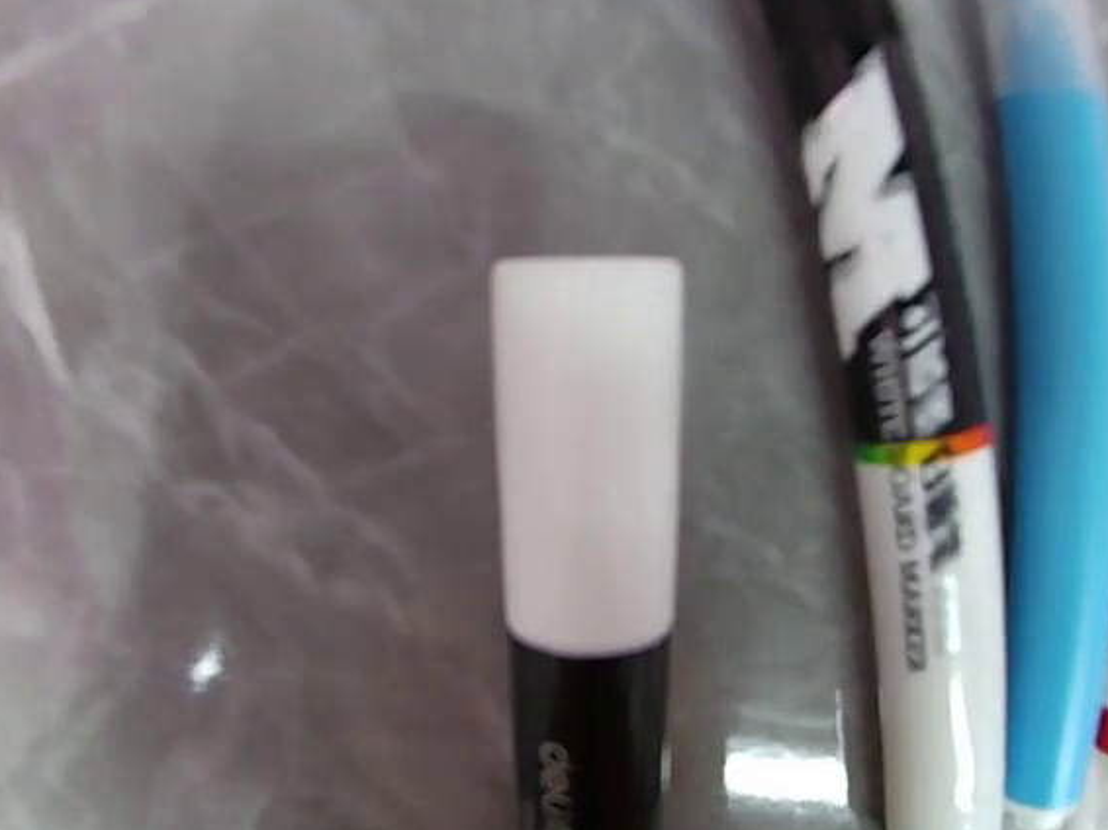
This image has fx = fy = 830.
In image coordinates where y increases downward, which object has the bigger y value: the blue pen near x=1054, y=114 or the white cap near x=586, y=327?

the white cap

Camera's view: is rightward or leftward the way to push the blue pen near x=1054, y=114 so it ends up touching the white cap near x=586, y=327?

leftward

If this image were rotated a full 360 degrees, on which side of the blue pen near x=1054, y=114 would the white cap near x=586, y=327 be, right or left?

left

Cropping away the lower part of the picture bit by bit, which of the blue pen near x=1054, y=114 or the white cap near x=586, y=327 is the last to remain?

the blue pen

